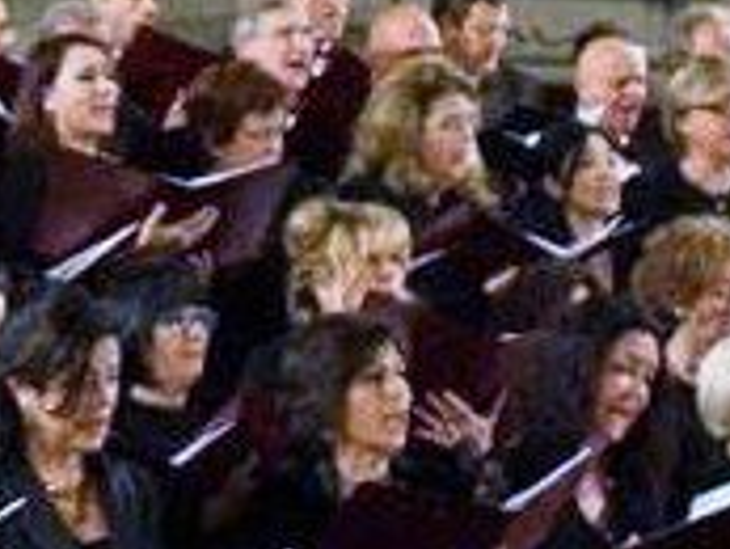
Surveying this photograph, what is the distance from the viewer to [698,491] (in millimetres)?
5721

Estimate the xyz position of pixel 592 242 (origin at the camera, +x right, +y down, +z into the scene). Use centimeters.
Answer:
(38, -5, 647)

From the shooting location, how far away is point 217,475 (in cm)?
523

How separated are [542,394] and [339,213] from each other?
42 cm

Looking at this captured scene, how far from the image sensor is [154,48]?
269 inches

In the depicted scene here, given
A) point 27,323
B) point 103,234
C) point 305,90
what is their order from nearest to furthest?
point 27,323 → point 103,234 → point 305,90

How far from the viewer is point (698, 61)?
713 cm

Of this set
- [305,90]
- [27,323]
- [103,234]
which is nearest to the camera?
[27,323]

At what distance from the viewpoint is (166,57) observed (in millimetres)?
6832

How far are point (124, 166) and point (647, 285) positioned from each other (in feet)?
2.84

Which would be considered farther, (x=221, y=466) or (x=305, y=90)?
(x=305, y=90)

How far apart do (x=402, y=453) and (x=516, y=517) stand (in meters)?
0.63

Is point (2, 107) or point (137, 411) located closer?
point (137, 411)

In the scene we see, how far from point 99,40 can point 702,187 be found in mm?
1279

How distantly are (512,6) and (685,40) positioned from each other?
8.34 ft

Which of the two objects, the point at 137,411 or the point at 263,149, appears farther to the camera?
the point at 263,149

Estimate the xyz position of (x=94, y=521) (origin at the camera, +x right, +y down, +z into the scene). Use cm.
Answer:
(-34, 31, 489)

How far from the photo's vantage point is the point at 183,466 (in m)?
5.20

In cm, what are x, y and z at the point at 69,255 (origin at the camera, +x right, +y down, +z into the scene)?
(-45, -3, 579)

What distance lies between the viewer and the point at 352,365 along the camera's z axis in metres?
5.18

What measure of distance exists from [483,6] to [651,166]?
1.98ft

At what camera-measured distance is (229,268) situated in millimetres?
6103

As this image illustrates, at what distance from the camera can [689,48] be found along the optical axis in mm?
7420
